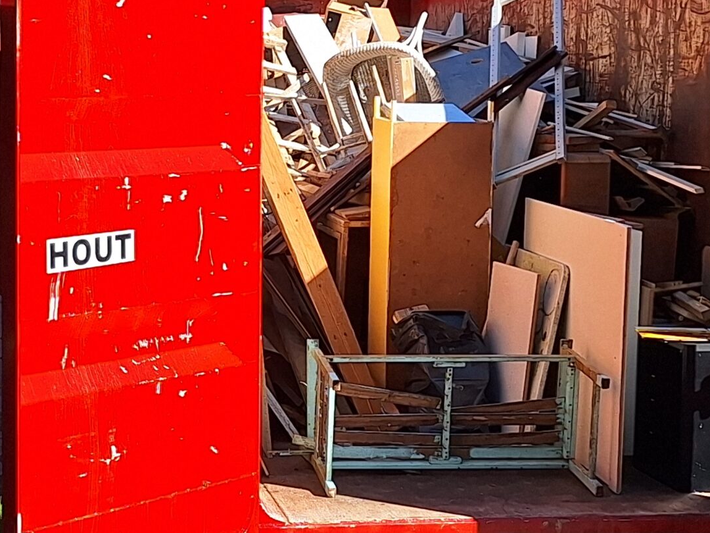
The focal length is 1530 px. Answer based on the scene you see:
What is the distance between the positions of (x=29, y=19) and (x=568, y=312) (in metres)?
3.21

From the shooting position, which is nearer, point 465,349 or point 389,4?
point 465,349

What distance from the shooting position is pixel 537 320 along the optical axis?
24.3 feet

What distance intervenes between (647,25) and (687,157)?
33.7 inches

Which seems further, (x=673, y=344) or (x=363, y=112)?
(x=363, y=112)

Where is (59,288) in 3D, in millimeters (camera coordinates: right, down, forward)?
(-1019, 76, 5213)

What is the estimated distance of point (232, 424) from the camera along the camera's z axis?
19.3 feet

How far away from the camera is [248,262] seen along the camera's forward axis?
19.4ft

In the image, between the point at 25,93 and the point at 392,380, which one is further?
the point at 392,380

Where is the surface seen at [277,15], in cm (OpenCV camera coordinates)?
(-55, -179, 1092)

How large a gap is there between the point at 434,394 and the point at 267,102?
2653 mm

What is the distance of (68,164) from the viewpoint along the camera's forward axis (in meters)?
5.21

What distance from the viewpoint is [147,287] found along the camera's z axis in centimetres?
553

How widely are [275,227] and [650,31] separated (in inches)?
91.5

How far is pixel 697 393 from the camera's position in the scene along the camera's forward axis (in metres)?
6.77

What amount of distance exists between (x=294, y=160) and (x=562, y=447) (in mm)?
2635

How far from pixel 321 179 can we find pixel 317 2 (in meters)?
4.77

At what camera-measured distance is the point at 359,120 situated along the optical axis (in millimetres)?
9426

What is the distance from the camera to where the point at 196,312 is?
18.7ft

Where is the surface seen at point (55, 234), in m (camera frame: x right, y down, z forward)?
(-1.03, -0.11, 5.18)

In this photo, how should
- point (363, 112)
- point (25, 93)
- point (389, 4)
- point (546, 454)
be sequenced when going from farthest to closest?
point (389, 4) > point (363, 112) > point (546, 454) > point (25, 93)

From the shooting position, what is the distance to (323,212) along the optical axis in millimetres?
8159

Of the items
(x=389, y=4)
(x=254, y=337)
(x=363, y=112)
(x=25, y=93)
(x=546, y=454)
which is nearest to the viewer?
(x=25, y=93)
